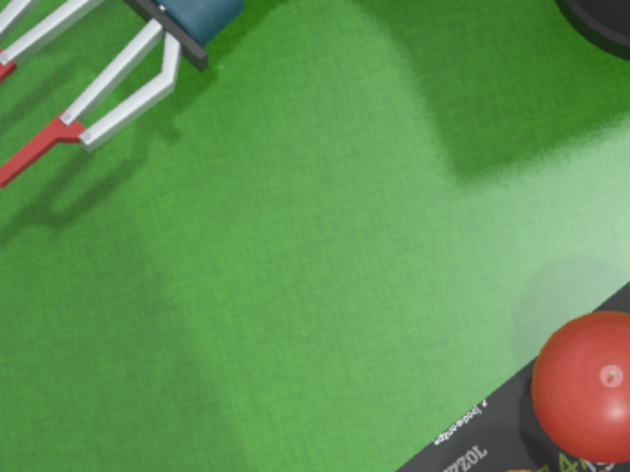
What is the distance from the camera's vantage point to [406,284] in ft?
4.429

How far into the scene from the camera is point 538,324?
1.340m

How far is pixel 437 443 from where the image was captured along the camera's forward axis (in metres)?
1.329

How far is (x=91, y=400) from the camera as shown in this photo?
134.7 centimetres

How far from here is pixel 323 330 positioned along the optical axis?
134.7 cm

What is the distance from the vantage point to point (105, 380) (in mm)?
1349
